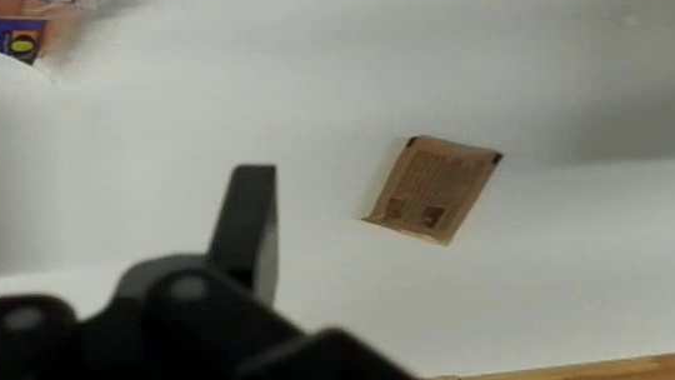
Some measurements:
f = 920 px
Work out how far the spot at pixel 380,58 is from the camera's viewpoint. 39.1cm
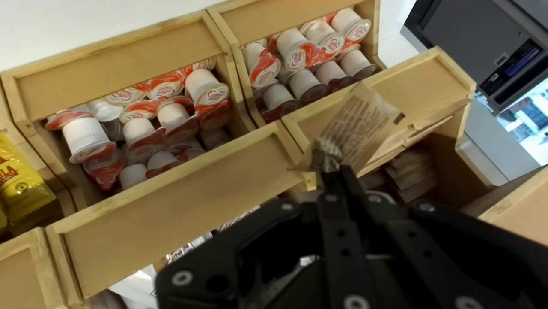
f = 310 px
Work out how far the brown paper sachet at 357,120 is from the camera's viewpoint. 15.3cm
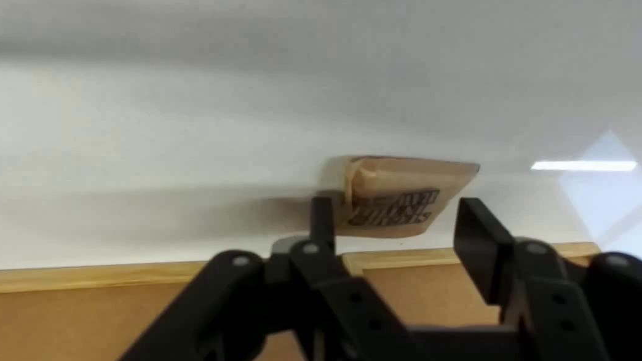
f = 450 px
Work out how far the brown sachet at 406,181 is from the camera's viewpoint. 16.4cm
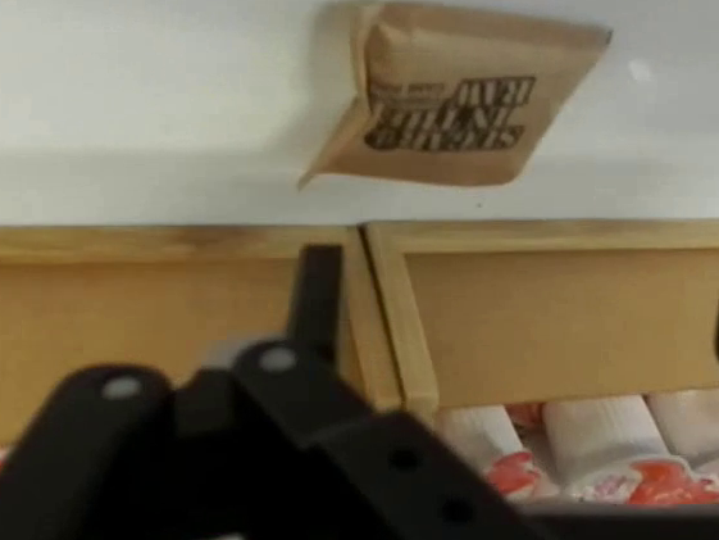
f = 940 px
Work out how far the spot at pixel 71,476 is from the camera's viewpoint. 10.0cm
